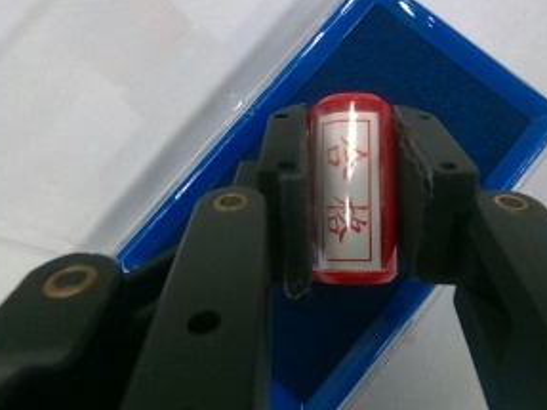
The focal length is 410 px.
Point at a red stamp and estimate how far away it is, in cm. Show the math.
Location: (351, 189)
Endpoints: (351, 92), (351, 283)
Apparent span = 283 − 92 = 191 px
Real span ≈ 4.8 cm
Distance = focal length × real span ÷ apparent span = 410 × 4.8 ÷ 191 = 10.3 cm
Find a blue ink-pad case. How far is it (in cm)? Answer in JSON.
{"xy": [450, 75], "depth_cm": 13.8}
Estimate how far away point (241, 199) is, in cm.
8.1
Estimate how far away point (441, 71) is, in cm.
13.8
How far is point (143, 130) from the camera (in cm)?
15.2
